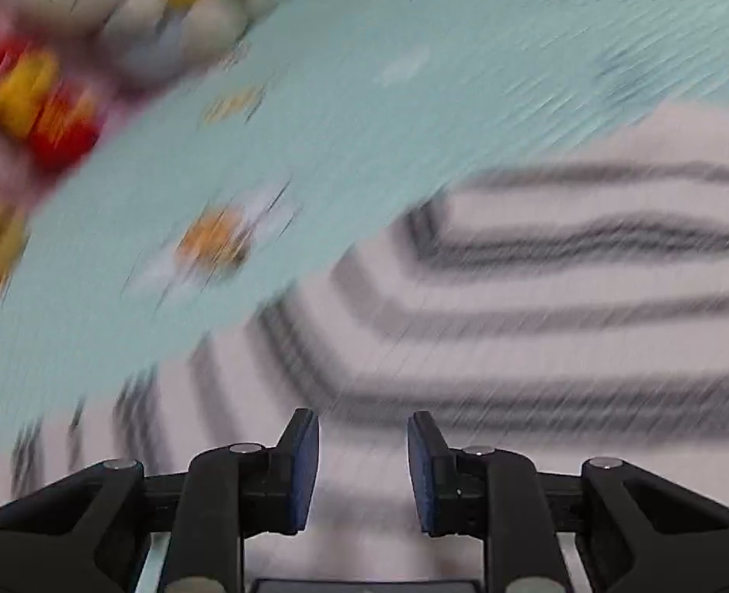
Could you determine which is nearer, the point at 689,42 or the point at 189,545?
the point at 189,545

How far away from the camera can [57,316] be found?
477mm

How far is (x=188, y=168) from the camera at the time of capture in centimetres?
60.3

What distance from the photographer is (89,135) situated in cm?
94.6

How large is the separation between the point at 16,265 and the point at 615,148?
704mm

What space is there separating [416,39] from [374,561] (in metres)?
0.565

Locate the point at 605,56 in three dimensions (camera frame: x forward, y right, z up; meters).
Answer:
(0.394, 0.187, 0.186)

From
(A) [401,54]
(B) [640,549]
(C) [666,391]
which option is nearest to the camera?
(B) [640,549]

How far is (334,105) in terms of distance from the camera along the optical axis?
54.6 centimetres

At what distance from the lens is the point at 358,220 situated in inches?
14.46

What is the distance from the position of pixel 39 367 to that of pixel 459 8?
599 millimetres

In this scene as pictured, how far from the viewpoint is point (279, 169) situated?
19.05 inches

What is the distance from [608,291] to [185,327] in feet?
0.849

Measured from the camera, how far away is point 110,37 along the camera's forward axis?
100.6cm

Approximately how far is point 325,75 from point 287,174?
0.225 meters

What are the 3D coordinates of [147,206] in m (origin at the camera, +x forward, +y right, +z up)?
(0.571, -0.228, 0.094)

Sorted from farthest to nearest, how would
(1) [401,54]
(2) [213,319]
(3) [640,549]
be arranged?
(1) [401,54] → (2) [213,319] → (3) [640,549]

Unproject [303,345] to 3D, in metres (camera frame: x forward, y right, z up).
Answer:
(0.298, -0.031, -0.025)

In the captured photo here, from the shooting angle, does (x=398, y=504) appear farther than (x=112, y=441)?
No

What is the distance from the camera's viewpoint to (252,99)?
68.9 centimetres

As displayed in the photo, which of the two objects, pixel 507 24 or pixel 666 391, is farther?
pixel 507 24

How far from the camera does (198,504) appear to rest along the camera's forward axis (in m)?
0.077

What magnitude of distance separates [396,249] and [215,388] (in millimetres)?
125
